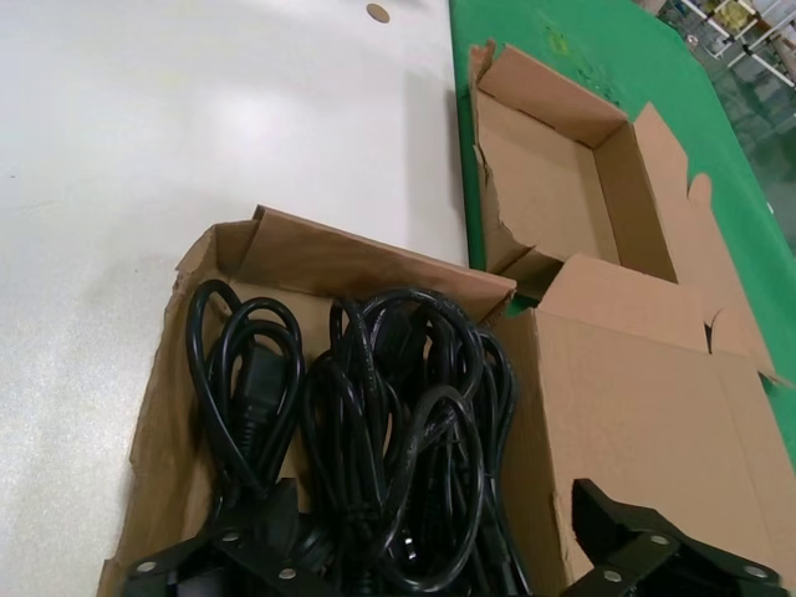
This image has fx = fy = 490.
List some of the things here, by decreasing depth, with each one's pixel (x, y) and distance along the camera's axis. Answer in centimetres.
- cardboard box: [564, 172], 51.7 cm
- cardboard box: [624, 389], 33.5 cm
- cardboard box: [301, 264], 28.2 cm
- black power cable: [404, 419], 26.5 cm

